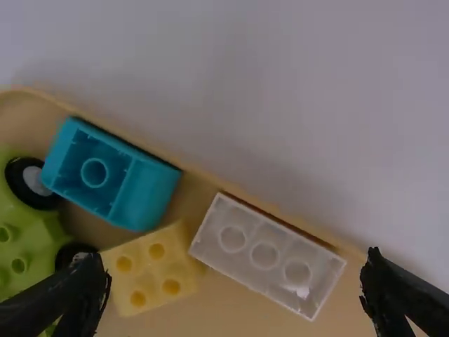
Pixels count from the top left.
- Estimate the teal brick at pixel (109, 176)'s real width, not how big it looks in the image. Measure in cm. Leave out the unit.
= 3.4
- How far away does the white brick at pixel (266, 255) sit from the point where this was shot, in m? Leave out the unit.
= 0.123
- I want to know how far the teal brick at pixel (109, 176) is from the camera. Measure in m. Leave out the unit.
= 0.119
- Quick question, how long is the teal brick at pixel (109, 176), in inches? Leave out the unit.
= 2.3
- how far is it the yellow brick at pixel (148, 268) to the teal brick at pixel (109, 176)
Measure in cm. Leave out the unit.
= 4.4
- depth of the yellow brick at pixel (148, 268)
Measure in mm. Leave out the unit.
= 120
